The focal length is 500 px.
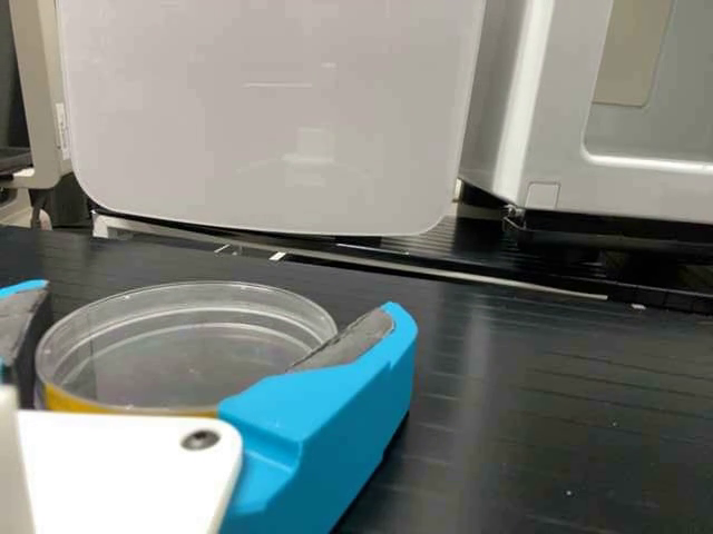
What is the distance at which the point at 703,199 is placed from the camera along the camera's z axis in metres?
0.323
